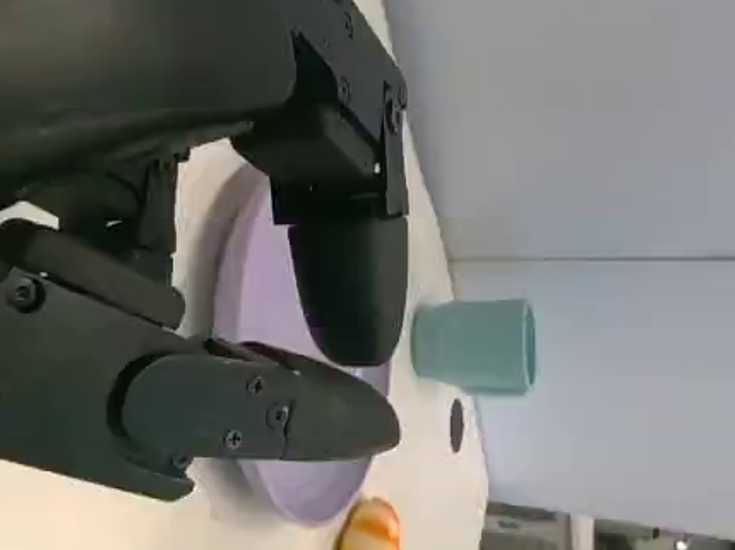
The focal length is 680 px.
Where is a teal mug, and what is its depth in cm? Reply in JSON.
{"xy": [470, 345], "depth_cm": 56.3}
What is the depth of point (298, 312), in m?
0.384
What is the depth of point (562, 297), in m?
0.666
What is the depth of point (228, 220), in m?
0.339
